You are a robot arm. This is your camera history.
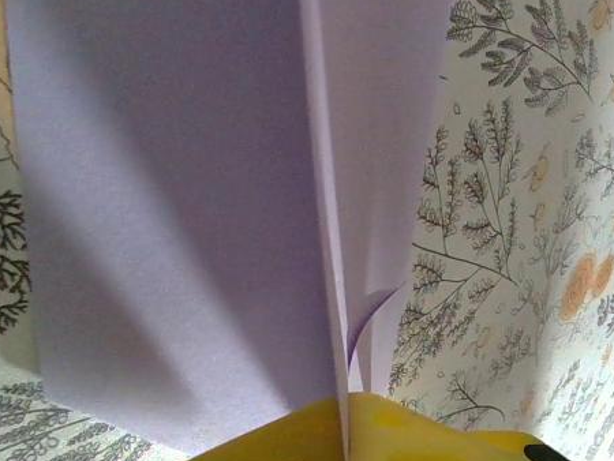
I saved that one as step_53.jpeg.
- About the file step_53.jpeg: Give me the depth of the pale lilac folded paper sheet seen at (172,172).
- around 0.093 m
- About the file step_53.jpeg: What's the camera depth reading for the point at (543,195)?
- around 0.205 m
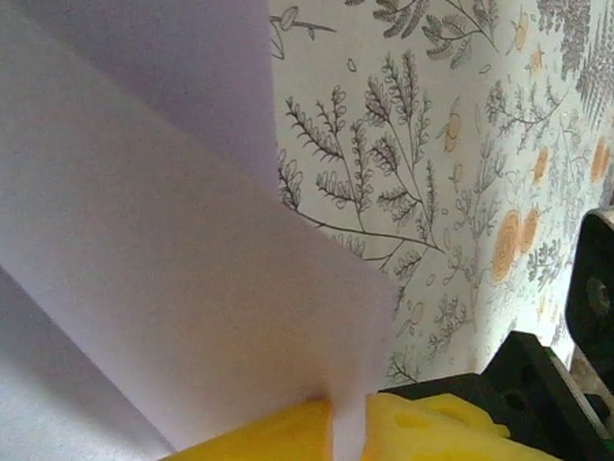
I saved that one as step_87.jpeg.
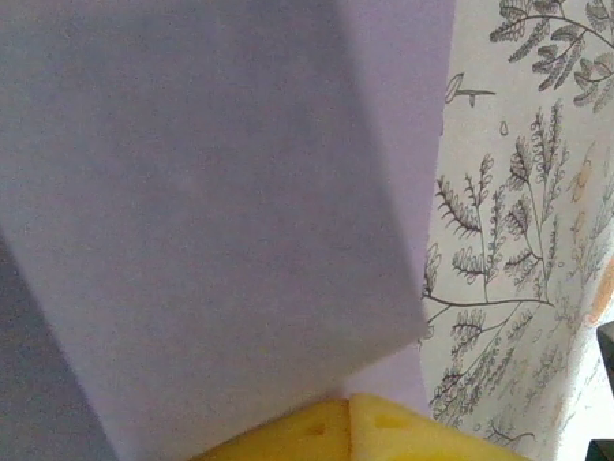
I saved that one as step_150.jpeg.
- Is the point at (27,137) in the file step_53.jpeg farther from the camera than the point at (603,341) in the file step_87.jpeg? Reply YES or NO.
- NO
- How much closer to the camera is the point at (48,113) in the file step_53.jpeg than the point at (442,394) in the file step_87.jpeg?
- 0.067 m
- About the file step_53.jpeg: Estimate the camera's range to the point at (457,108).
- around 0.146 m
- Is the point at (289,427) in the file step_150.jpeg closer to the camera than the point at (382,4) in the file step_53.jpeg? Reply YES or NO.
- YES
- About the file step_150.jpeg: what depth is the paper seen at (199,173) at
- around 0.056 m
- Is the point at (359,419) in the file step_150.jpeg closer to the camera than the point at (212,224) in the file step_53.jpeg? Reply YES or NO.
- YES
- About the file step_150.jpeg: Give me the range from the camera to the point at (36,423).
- around 0.054 m
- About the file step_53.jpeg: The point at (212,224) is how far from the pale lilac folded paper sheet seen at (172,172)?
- around 0.013 m
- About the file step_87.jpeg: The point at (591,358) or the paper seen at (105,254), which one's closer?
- the paper seen at (105,254)
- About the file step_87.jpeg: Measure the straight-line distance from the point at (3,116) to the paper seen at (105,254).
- around 0.024 m
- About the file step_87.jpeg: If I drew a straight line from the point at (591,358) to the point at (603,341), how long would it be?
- around 0.009 m
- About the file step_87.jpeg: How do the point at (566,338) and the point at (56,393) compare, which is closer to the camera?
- the point at (56,393)
